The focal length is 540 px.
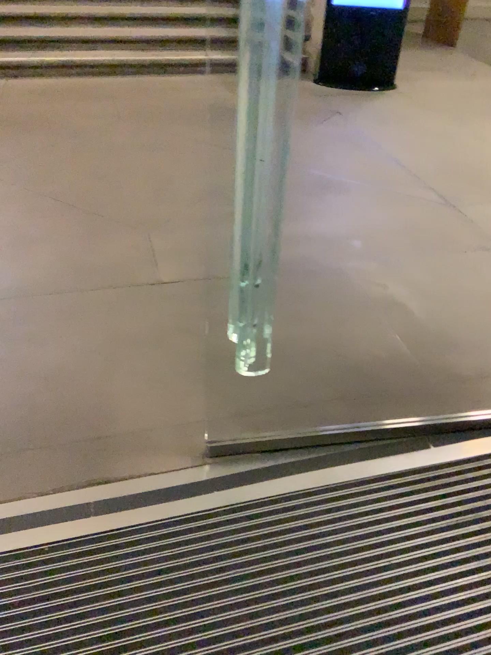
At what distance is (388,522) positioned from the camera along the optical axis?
5.05ft

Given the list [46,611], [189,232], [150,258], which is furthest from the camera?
[189,232]

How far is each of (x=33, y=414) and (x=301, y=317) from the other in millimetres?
1115

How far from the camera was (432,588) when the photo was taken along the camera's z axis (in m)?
1.40

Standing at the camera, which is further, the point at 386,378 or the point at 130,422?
the point at 386,378

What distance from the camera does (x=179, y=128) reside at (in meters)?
4.07

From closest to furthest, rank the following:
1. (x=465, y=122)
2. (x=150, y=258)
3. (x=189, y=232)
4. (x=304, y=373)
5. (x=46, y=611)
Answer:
(x=46, y=611), (x=304, y=373), (x=150, y=258), (x=189, y=232), (x=465, y=122)

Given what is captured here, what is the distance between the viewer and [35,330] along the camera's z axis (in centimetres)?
214

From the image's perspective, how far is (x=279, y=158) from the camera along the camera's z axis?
121cm

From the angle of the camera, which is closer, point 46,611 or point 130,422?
point 46,611

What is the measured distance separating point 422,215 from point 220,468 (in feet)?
6.96

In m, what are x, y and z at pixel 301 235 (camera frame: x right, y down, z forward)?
(0.30, -0.45, 2.87)

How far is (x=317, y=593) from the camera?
4.49 feet

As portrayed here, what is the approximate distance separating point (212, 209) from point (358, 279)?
3.21 feet

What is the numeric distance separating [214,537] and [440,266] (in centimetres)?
181

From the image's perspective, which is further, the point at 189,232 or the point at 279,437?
the point at 189,232

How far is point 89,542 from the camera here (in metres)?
1.43

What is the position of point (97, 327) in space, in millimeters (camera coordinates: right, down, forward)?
(-591, 28, 2170)

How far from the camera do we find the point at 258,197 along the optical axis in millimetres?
1254

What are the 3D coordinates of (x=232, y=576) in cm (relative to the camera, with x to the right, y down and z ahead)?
(-3, 66, 140)

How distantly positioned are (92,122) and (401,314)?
296 centimetres

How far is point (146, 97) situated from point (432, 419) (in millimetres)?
3966

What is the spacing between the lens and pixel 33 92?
4809 millimetres
